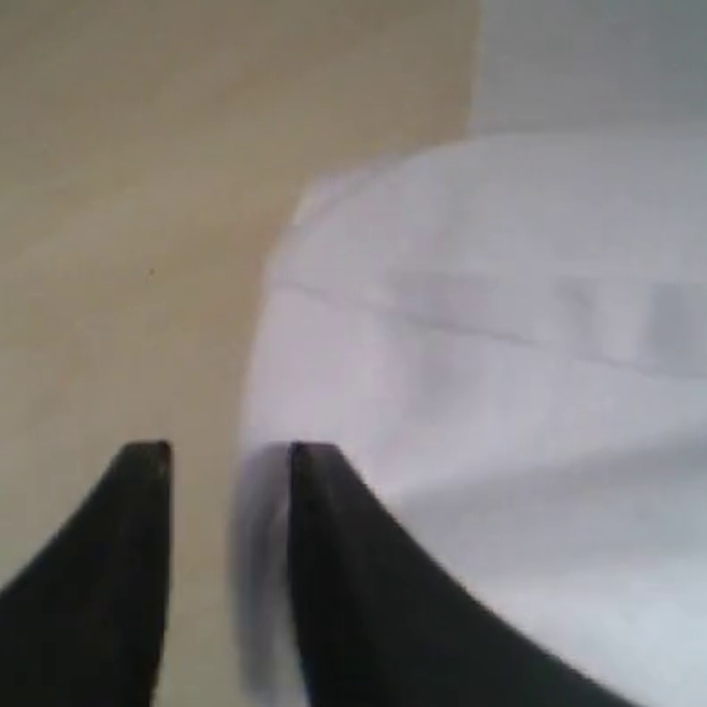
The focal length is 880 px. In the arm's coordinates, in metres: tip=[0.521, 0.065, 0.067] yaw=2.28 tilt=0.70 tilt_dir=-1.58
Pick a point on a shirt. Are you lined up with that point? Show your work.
Shirt: at (554, 418)
Going straight down, the gripper lands at: (462, 442)
Gap right in the image: about 0.021 m
Gap up in the image: about 0.006 m
Image right, in the arm's axes = (cos(yaw), sin(yaw)) = (cos(2.28), sin(2.28)) = (-0.651, 0.759)
Image up, in the arm's axes = (-sin(yaw), cos(yaw)) = (-0.759, -0.651)
Move = gap right * image right + gap up * image up = 0.021 * (-0.651, 0.759) + 0.006 * (-0.759, -0.651) = (-0.018, 0.012) m
Goal = tip + move = (0.521, 0.065) + (-0.018, 0.012) = (0.503, 0.077) m
Distance to move = sqrt((-0.018)^2 + 0.012^2) = 0.022 m
Lined up (within 0.02 m)? 0.022 >= 0.02, so no
